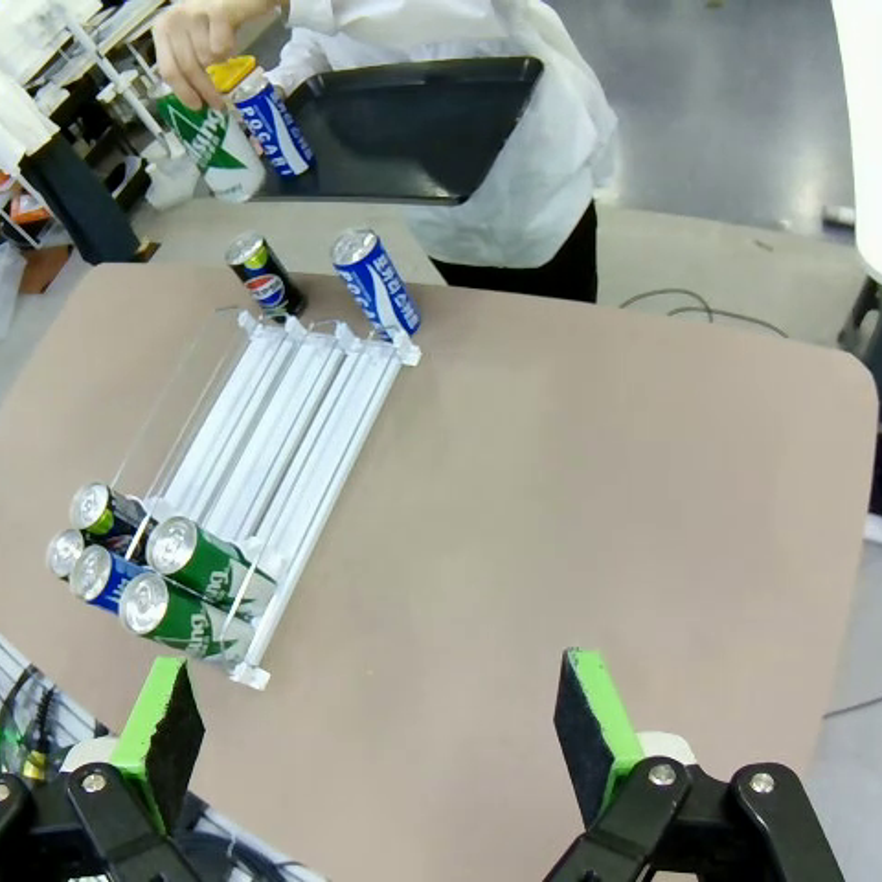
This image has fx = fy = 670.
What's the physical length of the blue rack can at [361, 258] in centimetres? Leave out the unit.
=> 11.8
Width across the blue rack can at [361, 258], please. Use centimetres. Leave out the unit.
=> 5.1
